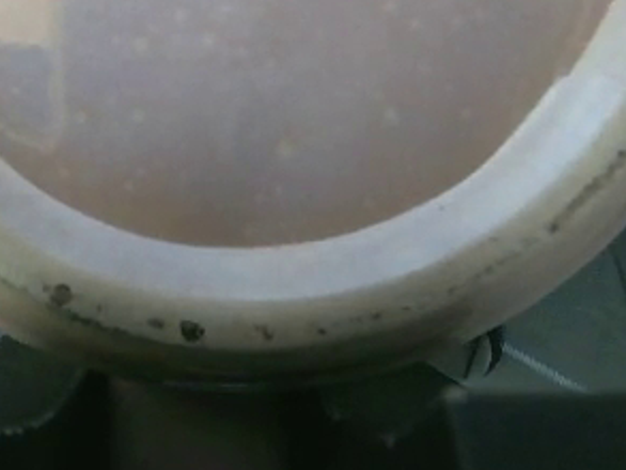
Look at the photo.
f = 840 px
Give me the range from the camera to the point at (413,272). Reply in plain English.
Depth: 77 mm.
Give me the range from the camera to the point at (338,218). Reply in plain English.
Depth: 85 mm.
Give me the range from the camera to the point at (398,22). Reply in plain English.
Depth: 84 mm.
